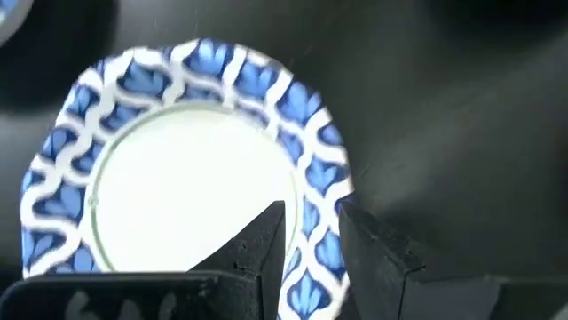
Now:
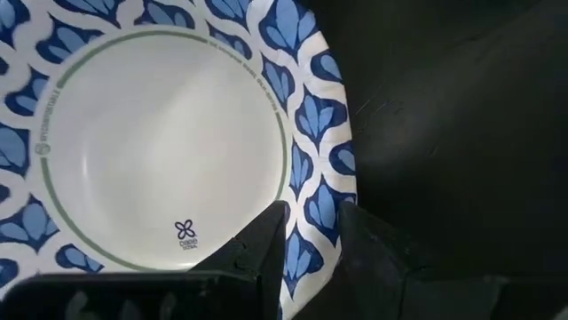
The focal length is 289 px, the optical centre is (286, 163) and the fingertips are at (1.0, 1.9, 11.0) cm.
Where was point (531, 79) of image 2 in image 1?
[508, 132]
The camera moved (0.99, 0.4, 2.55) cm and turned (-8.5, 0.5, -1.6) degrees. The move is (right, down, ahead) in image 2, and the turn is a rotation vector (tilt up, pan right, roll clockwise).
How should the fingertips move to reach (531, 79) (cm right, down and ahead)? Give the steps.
In image 1: (508, 132)
Lens distortion: small
Without the rotation = (508, 132) rotated by (8.5, -0.5, 1.6) degrees = (511, 94)
Parallax in x = 511 − 531 = -20 px
Pixels from centre = 511 − 286 = 225 px
Depth = (focal length × move right − pixels from centre × move ahead) ÷ parallax = (289 × 0.99 − 225 × 2.55) ÷ (-20) = (286.11 − 573.75) ÷ (-20) = -287.64 ÷ (-20) = 14.4 cm
Right of the camera ≈ 12.4 cm
Down from the camera ≈ -4.2 cm
From the fingertips = (right, down, depth) − fingertips = (12.4, -4.2, 14.4) − (1.0, 1.9, 11.0) = (11.4, -6.1, 3.4) cm
Would the fingertips close on that exact spot? no
